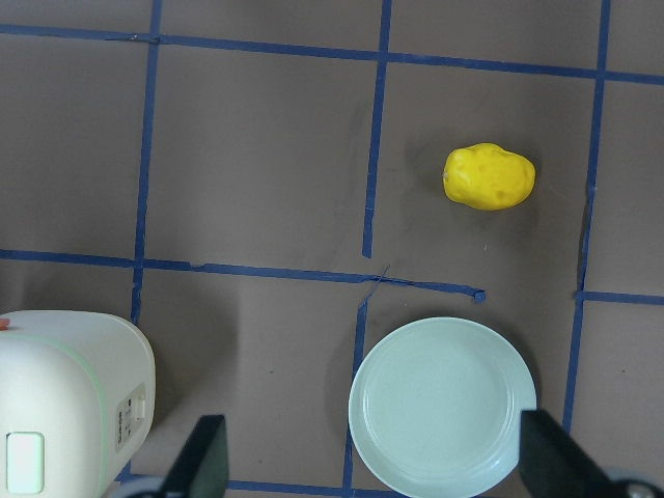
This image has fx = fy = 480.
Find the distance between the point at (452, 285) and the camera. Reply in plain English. The picture puts the point at (452, 285) at a depth of 52.3 centimetres.
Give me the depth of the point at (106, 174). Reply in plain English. The point at (106, 174) is at a depth of 51.3 centimetres.
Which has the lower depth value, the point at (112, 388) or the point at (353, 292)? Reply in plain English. Looking at the point at (112, 388) and the point at (353, 292), the camera sits closer to the point at (112, 388).
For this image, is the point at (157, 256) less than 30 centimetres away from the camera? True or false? False
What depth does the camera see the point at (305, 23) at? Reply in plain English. The distance between the lens and the point at (305, 23) is 50.8 centimetres.
